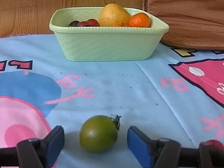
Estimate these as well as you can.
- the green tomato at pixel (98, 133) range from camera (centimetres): 13.8
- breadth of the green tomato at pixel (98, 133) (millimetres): 28
